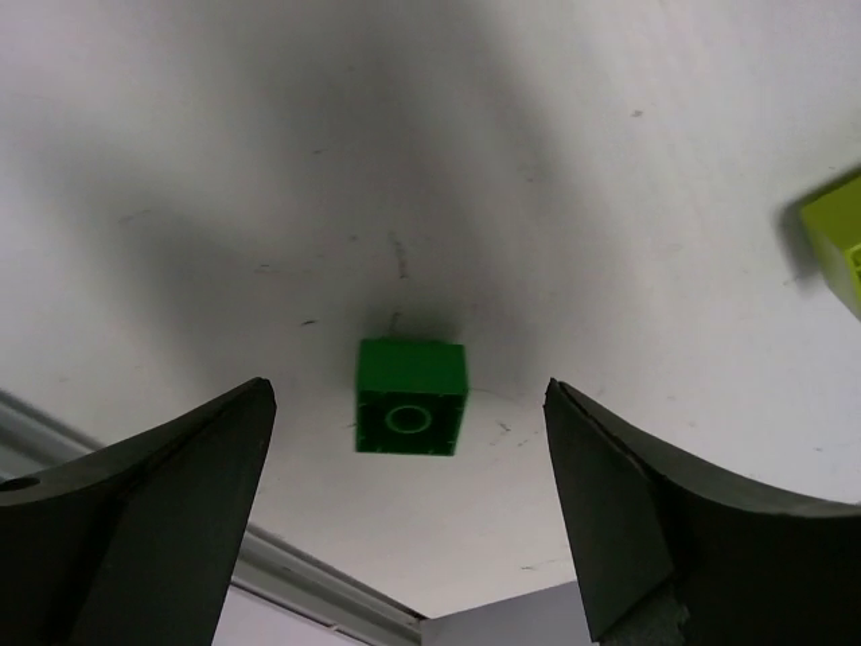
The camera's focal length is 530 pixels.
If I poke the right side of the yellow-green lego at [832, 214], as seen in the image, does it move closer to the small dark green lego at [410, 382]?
Yes.
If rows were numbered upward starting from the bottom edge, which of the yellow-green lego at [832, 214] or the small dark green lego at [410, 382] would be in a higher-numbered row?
The yellow-green lego.
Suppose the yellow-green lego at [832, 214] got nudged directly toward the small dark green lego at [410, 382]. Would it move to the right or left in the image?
Left.
